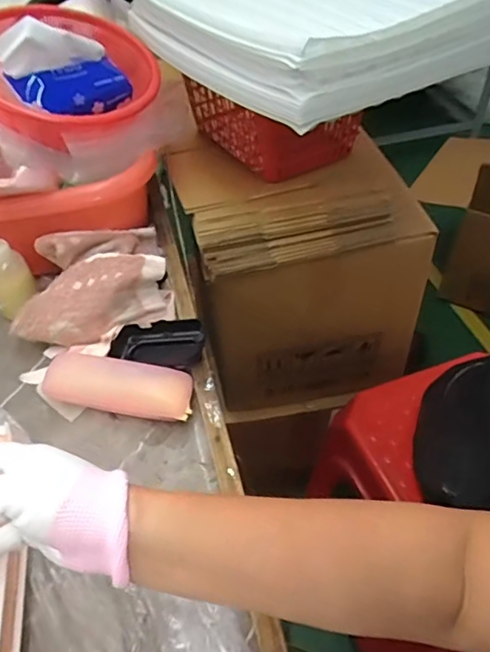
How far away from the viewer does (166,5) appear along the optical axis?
22.65 inches

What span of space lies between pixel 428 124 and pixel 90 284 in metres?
1.62

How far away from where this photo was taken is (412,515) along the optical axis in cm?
33.7

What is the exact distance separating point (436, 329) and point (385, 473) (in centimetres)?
78.7

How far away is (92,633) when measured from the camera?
381 mm

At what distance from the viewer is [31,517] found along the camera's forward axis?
0.917ft

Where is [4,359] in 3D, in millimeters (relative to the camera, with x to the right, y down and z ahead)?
(-279, 39, 585)

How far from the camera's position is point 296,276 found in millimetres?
676

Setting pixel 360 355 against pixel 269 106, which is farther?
pixel 360 355

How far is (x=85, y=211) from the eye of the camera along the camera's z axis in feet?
2.06

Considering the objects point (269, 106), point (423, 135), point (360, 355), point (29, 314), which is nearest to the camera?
point (269, 106)

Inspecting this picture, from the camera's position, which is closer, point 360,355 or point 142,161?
point 142,161

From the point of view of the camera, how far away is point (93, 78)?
2.021 ft

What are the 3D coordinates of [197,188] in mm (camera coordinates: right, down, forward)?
(-65, -186, 686)

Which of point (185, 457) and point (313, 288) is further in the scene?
point (313, 288)

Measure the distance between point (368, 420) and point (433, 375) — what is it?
0.388ft

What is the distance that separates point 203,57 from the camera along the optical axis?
0.56 meters

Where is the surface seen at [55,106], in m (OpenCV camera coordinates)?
(-0.224, -0.259, 0.592)

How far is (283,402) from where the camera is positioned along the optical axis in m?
0.90

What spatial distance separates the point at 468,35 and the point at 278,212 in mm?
264

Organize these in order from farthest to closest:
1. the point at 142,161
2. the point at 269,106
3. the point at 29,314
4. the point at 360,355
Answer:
the point at 360,355, the point at 142,161, the point at 29,314, the point at 269,106

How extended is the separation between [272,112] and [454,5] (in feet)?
0.65

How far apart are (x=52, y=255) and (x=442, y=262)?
1.05 meters
